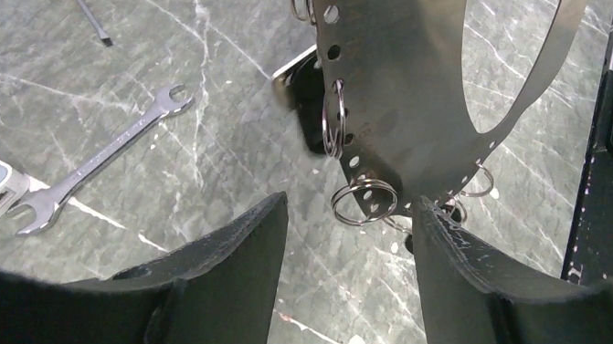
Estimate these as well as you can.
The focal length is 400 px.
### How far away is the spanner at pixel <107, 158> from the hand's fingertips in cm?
~28.3 cm

